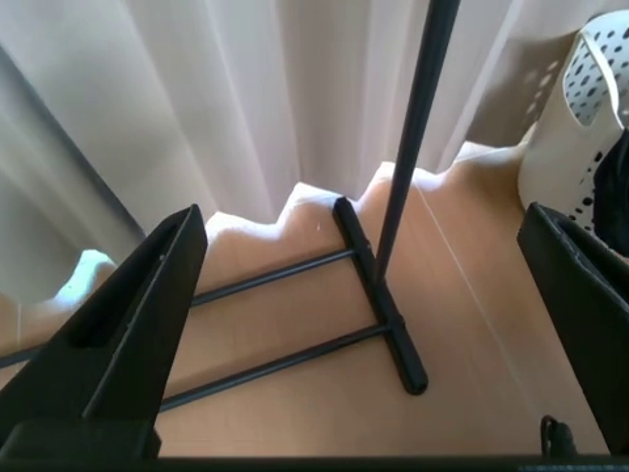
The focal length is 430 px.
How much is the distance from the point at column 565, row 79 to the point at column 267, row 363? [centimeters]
Roughly 69.3 centimeters.
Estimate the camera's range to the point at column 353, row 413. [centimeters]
Roughly 72.6 centimeters.
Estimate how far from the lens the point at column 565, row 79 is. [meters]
Roughly 0.681 meters.
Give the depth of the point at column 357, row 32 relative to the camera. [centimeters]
Roughly 55.1 centimeters.
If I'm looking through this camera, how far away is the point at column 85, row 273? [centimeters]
Roughly 86.8 centimeters.
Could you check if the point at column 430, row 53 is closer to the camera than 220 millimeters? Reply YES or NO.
NO.
